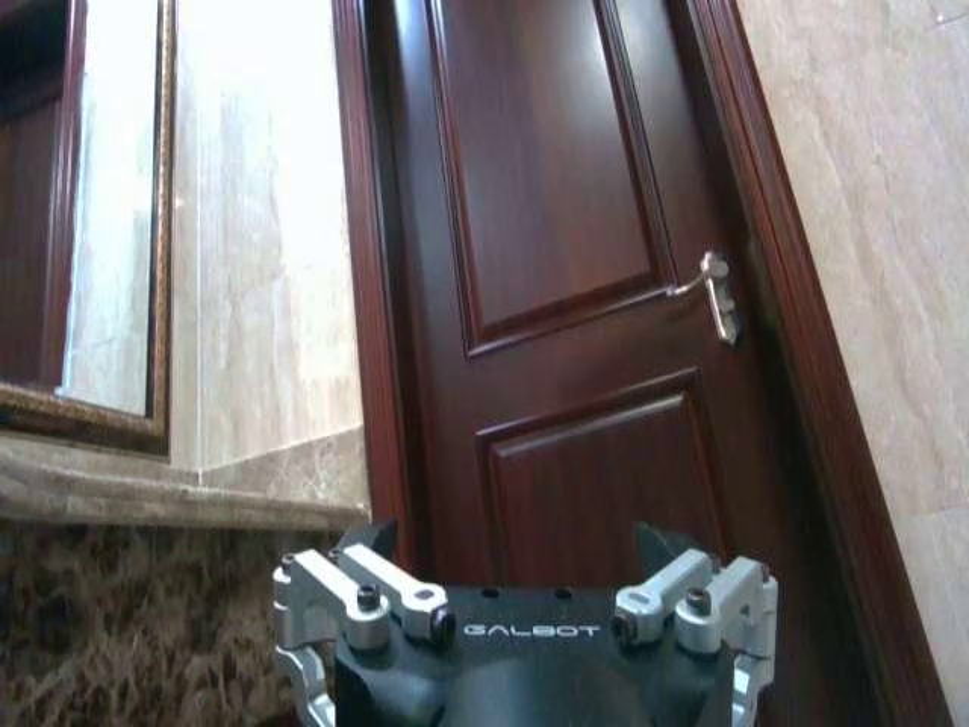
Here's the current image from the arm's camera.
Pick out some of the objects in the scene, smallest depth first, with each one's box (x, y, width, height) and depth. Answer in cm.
- silver door handle: [665, 251, 75, 94]; 96.3 cm
- dark red wooden door: [379, 0, 493, 724]; 110.9 cm
- dark red wooden door: [0, 100, 70, 289]; 132.9 cm
- gold framed mirror: [0, 0, 176, 454]; 134.5 cm

